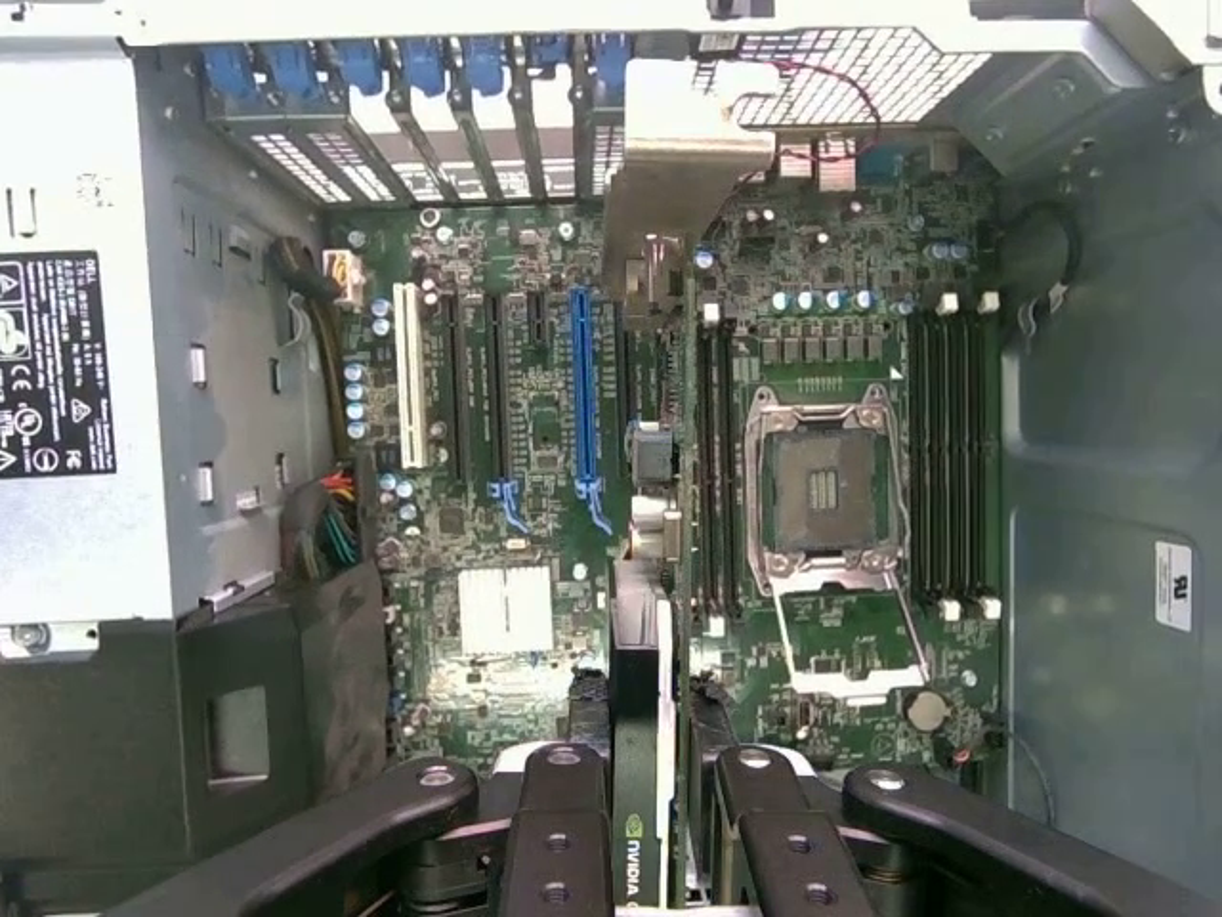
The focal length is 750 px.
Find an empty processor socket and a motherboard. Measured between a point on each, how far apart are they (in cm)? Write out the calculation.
Empty processor socket: pixel (820, 478), depth ≈ 37.0 cm
Motherboard: pixel (518, 631), depth ≈ 36.6 cm
Gap in the image plane ≈ 16.5 cm
Depth gap = 37.0 - 36.6 = 0.4 cm
Straight-line distance = √(gap in the image plane² + depth gap²) = √(16.5² + 0.4²) = 16.5 cm
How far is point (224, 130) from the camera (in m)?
0.257
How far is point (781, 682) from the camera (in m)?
0.376
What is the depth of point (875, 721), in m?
0.380
